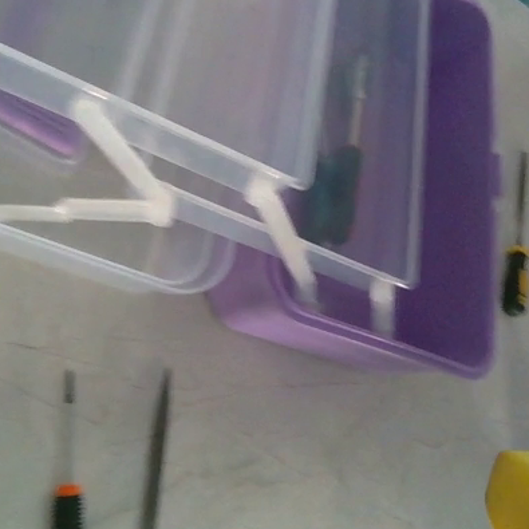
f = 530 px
Give the horizontal offset in the image from the fingertips to the small screwdriver near 516,281. Answer in cm. Answer in JSON. Count right as positive.

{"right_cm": 23.6}

Determine if the end effector, advanced 60 cm along its pointing direction, would still be short of the small screwdriver near 516,281. Answer in JSON.

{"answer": false}

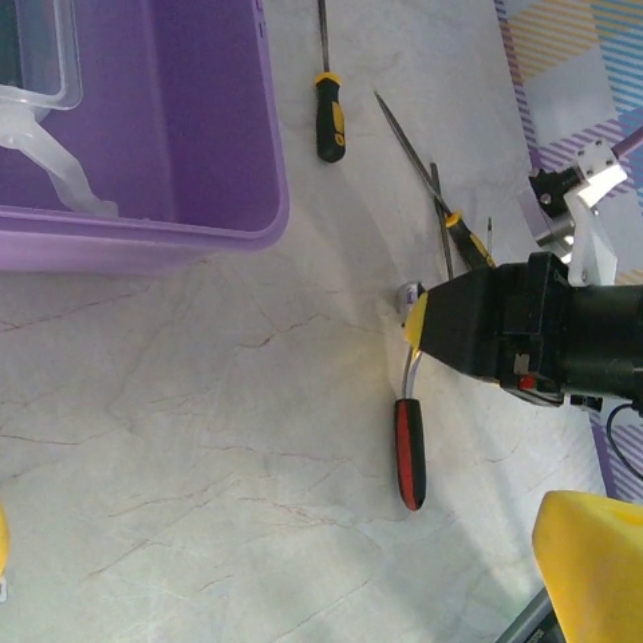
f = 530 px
Give the horizontal offset in the image from the fingertips to the small screwdriver near 331,117. Answer in cm. Answer in JSON. Count right as positive.

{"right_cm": 4.2}

Determine if the end effector, advanced 20 cm along its pointing direction, would still be short of the small screwdriver near 331,117. Answer in JSON.

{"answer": true}

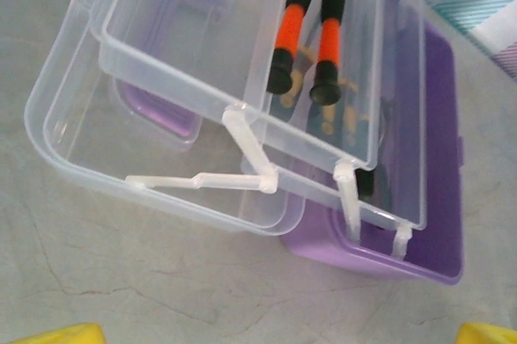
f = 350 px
Give the horizontal offset in the image from the fingertips to the purple case near 435,252. Answer in cm. Answer in JSON. Positive means right.

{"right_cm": 14.2}

Determine if the end effector, advanced 50 cm along its pointing direction, would still be short of the purple case near 435,252. Answer in JSON.

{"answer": false}

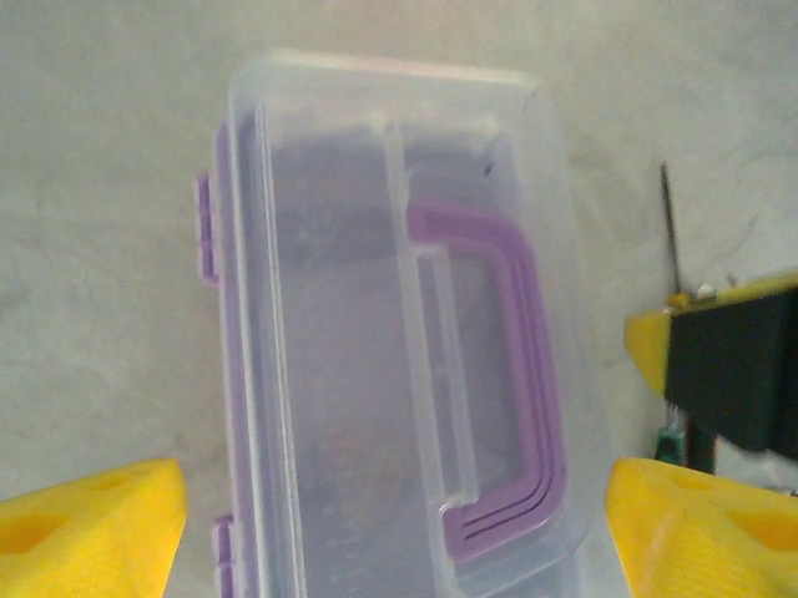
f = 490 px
Give the horizontal offset in the image from the fingertips to the purple handle near 539,429. Answer in cm. Answer in JSON. Count right as positive.

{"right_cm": 6.0}

Determine if the end effector, advanced 20 cm along its pointing direction, would still be short of the purple handle near 539,429. Answer in JSON.

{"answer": false}

